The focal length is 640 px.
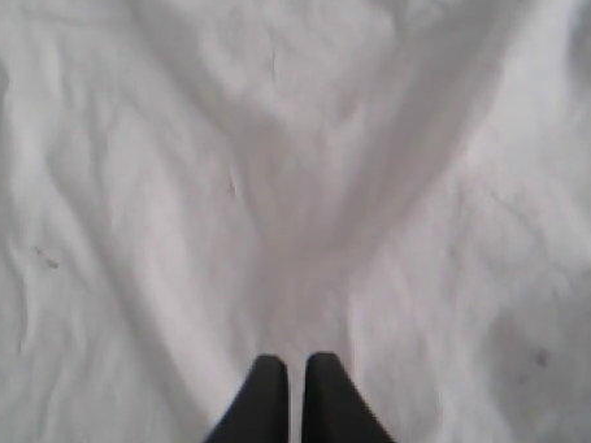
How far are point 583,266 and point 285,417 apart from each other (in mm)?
124

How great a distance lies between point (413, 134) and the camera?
19.7 cm

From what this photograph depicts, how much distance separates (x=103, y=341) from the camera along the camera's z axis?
253 mm

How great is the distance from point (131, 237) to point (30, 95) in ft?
0.24

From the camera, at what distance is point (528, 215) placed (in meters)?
0.19

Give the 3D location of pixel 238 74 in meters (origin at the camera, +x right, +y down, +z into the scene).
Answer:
(-0.019, -0.050, 0.218)

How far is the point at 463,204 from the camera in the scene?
19.4cm

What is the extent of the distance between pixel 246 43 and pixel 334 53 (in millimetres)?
32

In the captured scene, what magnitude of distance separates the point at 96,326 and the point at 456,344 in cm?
14.0

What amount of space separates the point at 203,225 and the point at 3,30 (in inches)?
4.61

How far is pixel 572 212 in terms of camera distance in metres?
0.18

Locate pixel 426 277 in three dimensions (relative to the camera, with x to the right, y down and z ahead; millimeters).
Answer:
(41, 17, 200)

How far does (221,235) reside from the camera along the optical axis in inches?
9.00

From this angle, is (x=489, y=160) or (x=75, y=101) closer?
(x=489, y=160)

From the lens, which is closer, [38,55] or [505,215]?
[505,215]

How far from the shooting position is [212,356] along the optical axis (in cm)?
23.3

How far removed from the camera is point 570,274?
0.18 metres

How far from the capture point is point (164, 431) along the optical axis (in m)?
0.24

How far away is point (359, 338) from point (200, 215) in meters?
0.07

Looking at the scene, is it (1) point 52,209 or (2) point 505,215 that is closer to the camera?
(2) point 505,215

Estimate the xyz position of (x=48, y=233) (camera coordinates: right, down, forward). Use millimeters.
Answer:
(-100, 5, 261)
